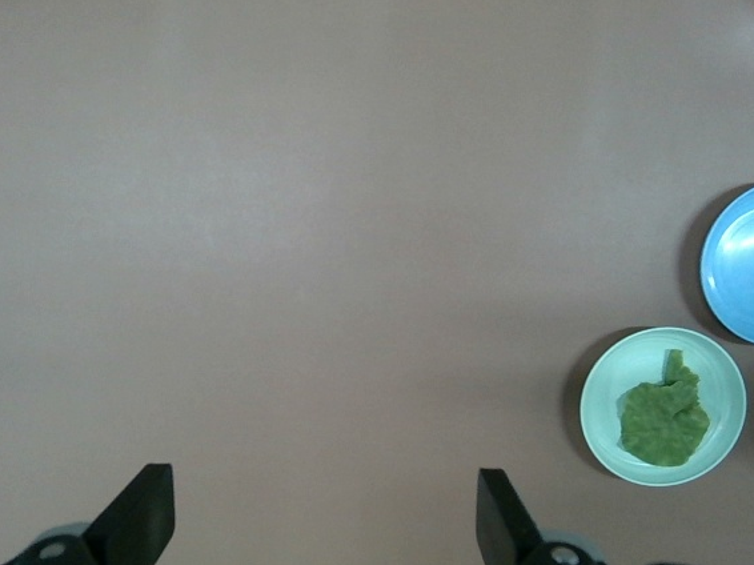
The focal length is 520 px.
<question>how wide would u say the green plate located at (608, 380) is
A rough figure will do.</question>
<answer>20 centimetres.</answer>
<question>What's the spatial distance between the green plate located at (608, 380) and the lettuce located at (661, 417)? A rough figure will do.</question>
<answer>8 centimetres.</answer>
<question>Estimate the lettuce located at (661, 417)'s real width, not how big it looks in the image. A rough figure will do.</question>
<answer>12 centimetres.</answer>
